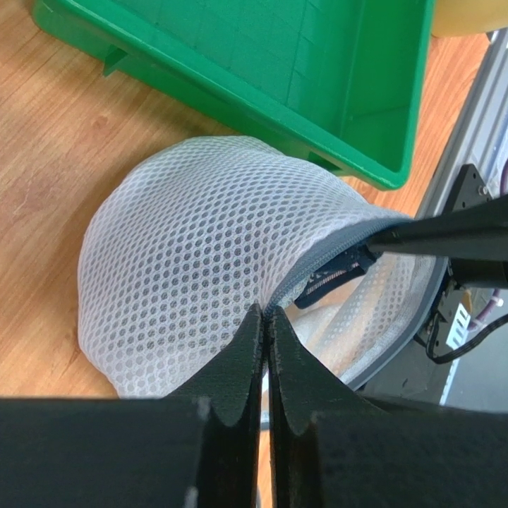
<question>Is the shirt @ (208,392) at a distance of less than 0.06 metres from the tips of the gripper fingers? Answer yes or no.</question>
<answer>I don't see any shirt in this image.</answer>
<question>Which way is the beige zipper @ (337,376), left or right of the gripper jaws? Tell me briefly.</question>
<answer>I can't spot any beige zipper.</answer>
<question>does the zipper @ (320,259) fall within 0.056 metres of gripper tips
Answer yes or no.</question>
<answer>yes</answer>
